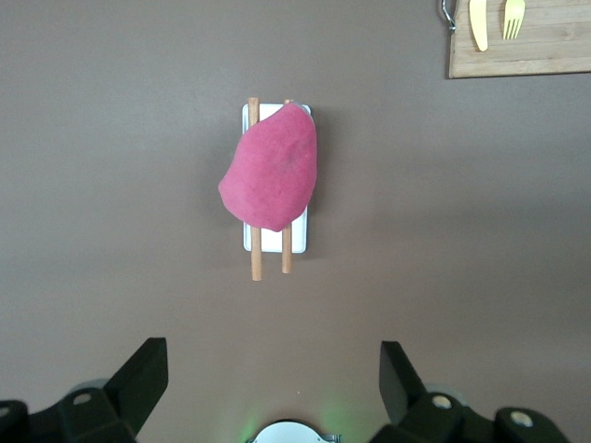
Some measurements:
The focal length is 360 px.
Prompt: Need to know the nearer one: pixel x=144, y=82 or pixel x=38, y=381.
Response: pixel x=144, y=82

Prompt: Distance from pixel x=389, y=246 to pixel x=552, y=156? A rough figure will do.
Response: 29 cm

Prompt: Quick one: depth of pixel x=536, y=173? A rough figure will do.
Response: 58 cm

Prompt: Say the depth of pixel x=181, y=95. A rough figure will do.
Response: 57 cm

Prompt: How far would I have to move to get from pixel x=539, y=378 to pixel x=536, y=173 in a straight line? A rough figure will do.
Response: 38 cm

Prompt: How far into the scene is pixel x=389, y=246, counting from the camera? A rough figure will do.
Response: 62 cm

